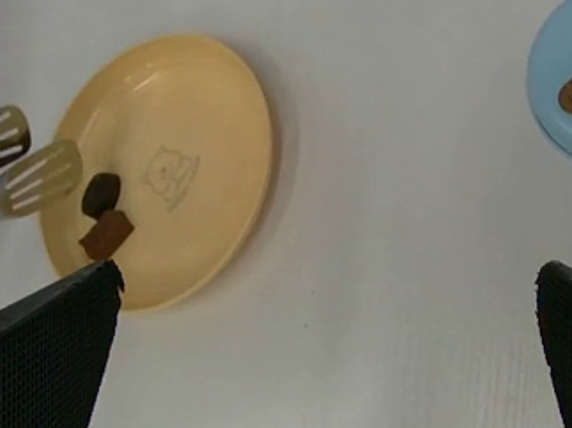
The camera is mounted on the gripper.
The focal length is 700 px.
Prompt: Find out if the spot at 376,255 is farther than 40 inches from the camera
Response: No.

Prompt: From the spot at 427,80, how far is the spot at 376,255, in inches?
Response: 4.4

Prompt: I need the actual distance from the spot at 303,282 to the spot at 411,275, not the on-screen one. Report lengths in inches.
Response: 2.8

